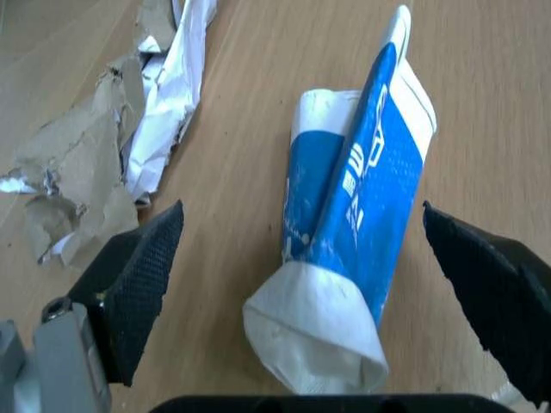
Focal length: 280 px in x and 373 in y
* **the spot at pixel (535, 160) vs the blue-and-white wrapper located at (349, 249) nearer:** The blue-and-white wrapper located at (349, 249).
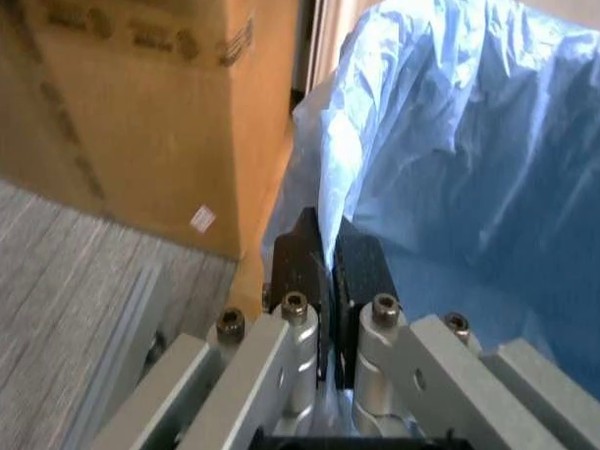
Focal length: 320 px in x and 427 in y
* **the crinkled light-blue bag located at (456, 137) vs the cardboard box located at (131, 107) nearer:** The crinkled light-blue bag.
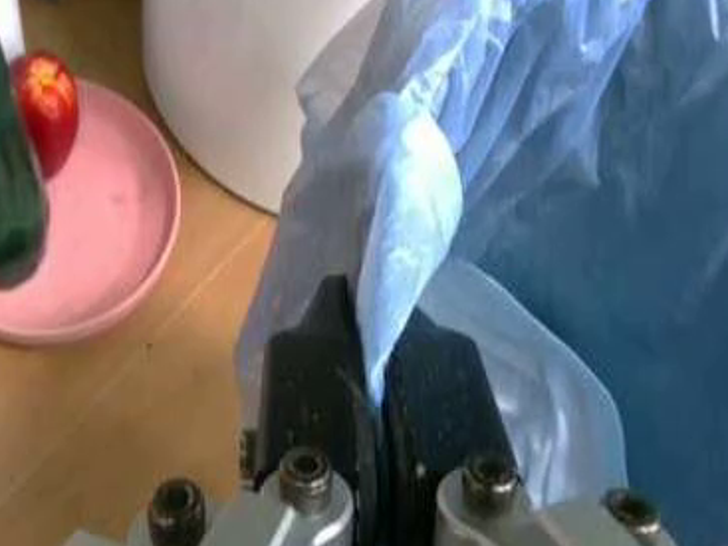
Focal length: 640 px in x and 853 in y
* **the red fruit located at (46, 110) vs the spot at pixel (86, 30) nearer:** The red fruit located at (46, 110).
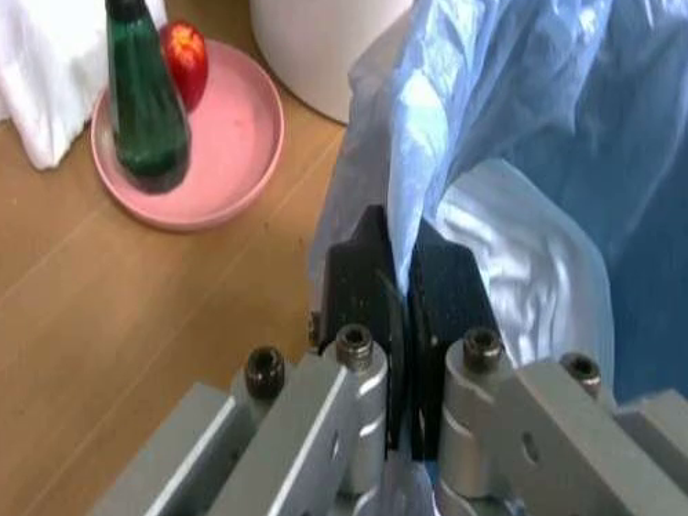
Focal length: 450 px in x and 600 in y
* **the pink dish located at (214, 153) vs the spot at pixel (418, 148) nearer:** The spot at pixel (418, 148).
